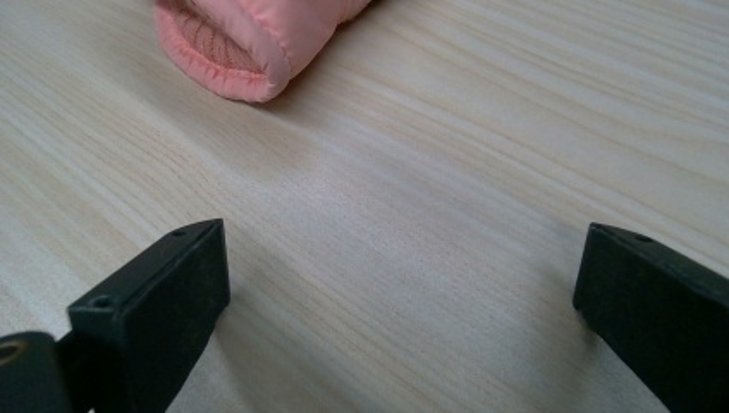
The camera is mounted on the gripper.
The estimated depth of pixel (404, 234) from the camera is 10.7 cm.
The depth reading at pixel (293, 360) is 9.2 cm.
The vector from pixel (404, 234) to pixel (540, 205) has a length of 4.2 cm.
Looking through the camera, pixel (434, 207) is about 11.1 cm away.
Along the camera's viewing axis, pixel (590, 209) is 11.0 cm out.
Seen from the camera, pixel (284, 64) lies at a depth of 11.0 cm.
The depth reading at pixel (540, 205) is 11.1 cm.
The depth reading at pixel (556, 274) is 10.1 cm.
